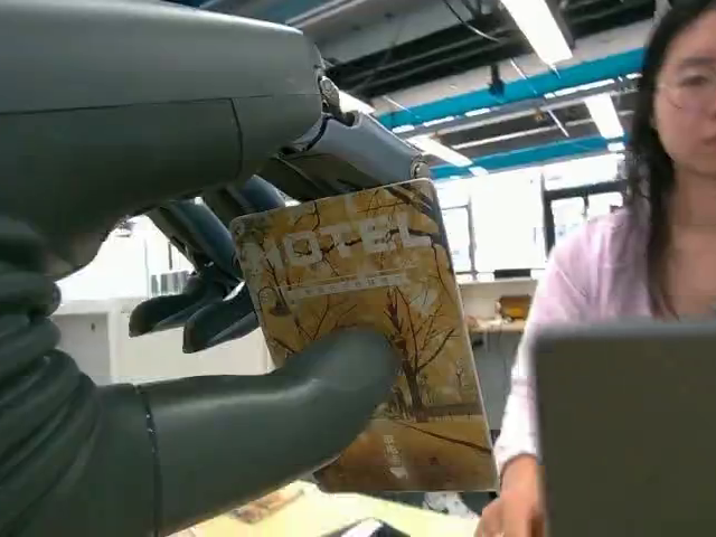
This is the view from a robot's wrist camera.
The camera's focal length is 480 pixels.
distance camera pixel column 147, row 347
Tell me briefly.
Around 1.6 feet.

Depth estimate for pixel column 488, row 304, please. Tell me briefly.
Roughly 9.6 feet.

Say the depth of pixel column 521, row 239. Tell me briefly.
19.0 feet from the camera.

Pixel column 521, row 239 to pixel column 604, row 67, how far? Tell me briefly.
Best guess: 8.2 feet.

Measure how far pixel column 147, row 347 and pixel column 488, row 304 are from each other. Tell me briefly.
roughly 8.7 feet

depth from camera for pixel column 162, row 346
Answer in a sentence.
Pixel column 162, row 346 sits about 1.7 feet away.

